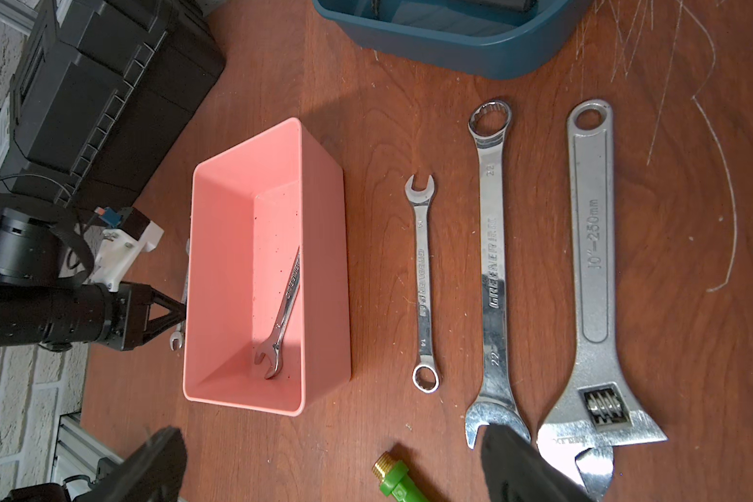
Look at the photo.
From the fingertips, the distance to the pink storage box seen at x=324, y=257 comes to 8.0 in.
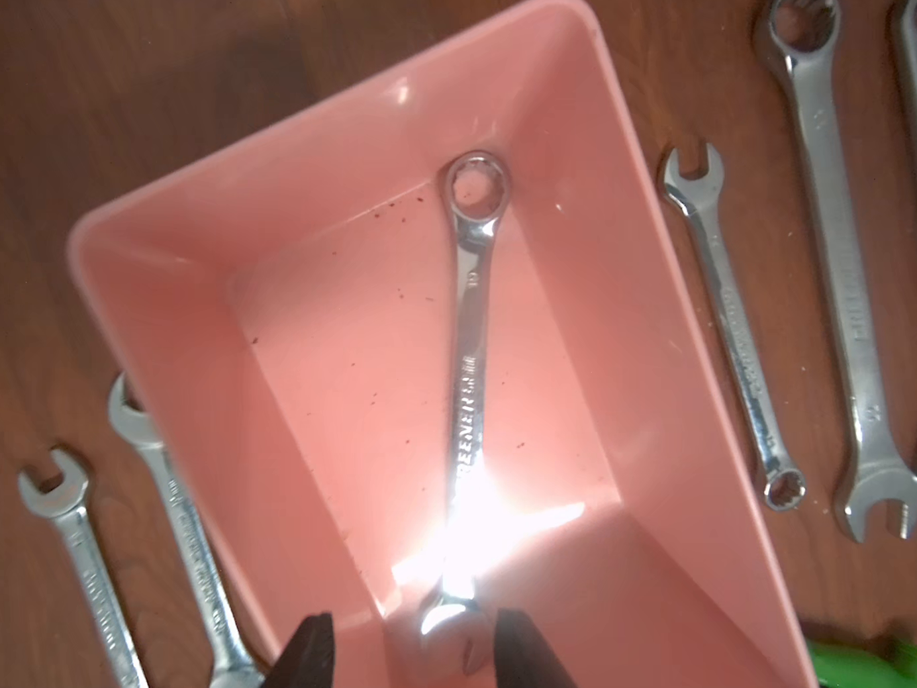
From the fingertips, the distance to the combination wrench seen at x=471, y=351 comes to 5.5 in.
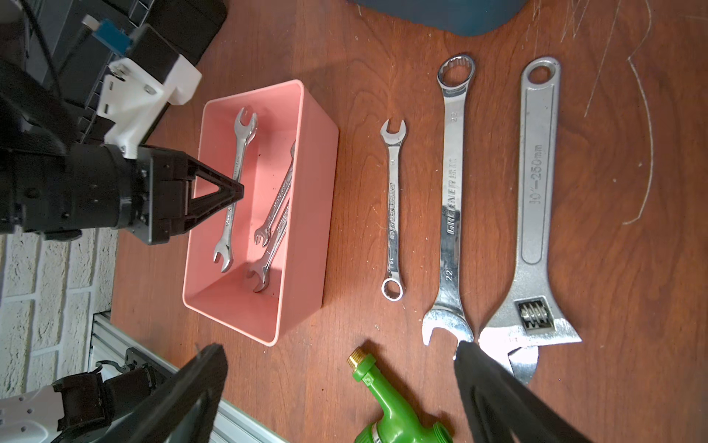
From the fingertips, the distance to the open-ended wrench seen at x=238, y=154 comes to 10.7 in.
